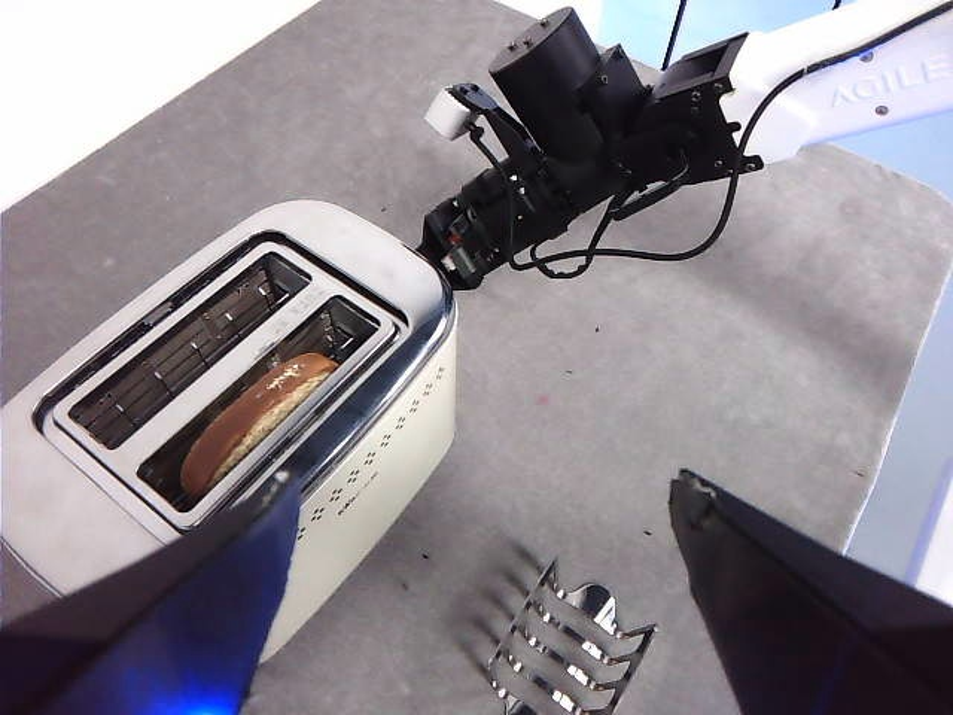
Is the toaster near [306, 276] at a distance of less than 0.65 meters from the tips of the gripper fingers? Yes or no?

Yes

